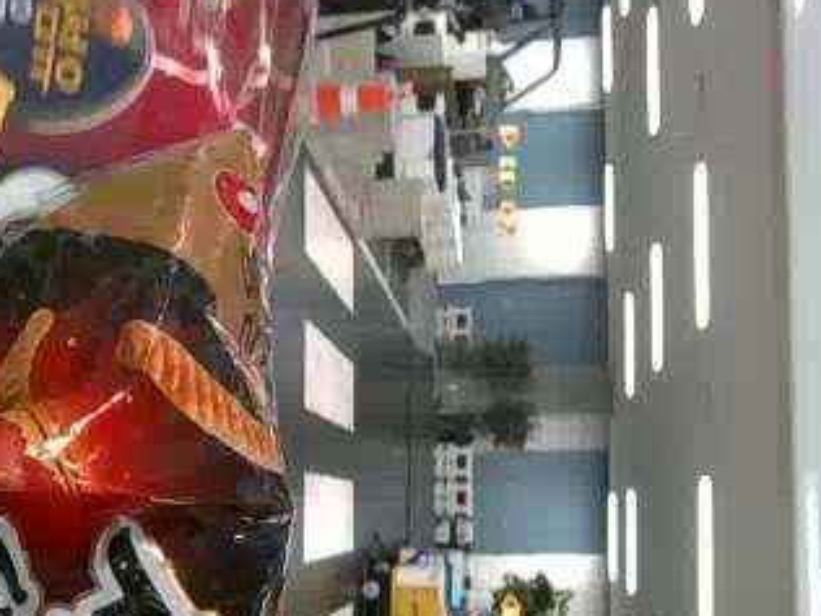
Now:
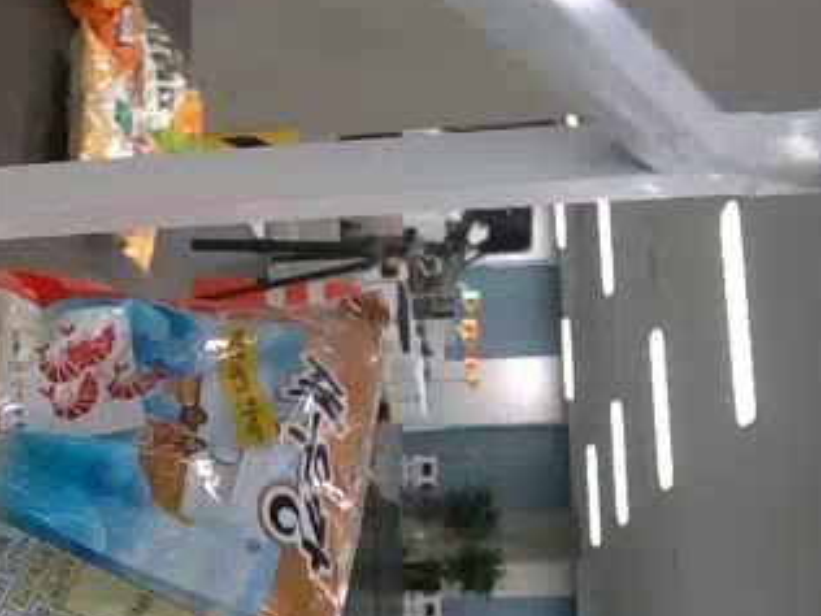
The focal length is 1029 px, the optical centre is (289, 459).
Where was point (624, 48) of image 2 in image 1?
out of view
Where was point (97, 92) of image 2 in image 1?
out of view
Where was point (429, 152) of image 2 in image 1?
out of view
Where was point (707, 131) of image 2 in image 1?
out of view
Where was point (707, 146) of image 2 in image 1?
out of view
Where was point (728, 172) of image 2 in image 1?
out of view
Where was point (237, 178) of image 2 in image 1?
out of view
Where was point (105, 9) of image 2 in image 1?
out of view
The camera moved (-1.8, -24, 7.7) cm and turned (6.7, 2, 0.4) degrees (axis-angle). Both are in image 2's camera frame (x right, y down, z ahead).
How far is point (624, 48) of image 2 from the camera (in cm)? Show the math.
Same point in image 1: out of view, so can't triangulate
Estimated depth ≈ 21.1 cm
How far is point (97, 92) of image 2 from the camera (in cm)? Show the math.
Same point in image 1: out of view, so can't triangulate
Estimated depth ≈ 112.7 cm
